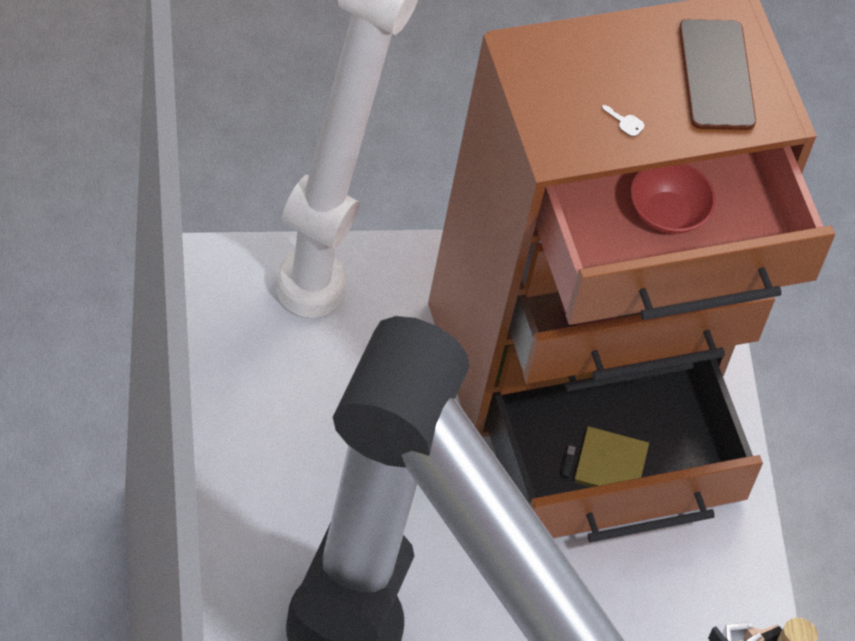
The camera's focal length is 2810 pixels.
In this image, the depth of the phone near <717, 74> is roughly 3.02 m.
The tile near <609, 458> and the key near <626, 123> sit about 0.53 m from each other.
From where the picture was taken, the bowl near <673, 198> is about 3.06 m away.
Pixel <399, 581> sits 3.10 m from the camera.
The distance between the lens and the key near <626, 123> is 2.98 m.
